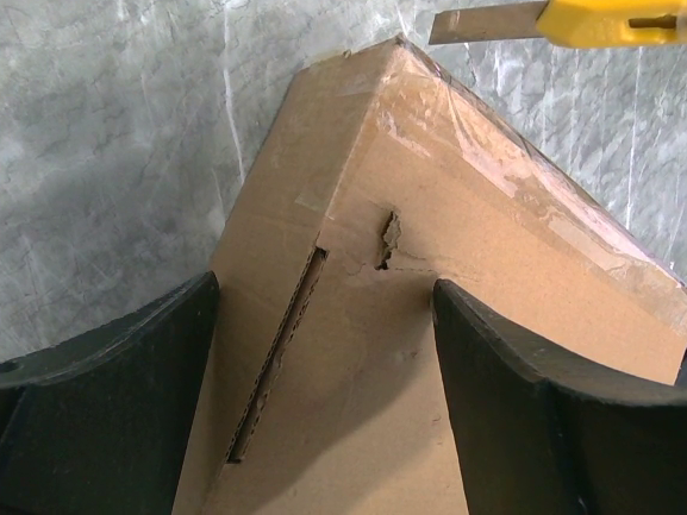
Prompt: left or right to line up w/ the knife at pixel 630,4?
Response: I'd say right.

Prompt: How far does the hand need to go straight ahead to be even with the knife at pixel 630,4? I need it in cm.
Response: It's 0.9 centimeters.

